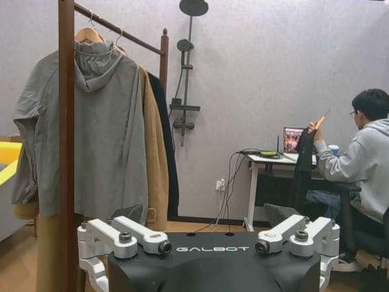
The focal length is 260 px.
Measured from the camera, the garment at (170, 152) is 1.14 m away.
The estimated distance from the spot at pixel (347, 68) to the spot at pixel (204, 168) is 1.61 m.
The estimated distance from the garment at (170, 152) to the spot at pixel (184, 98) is 1.35 m.
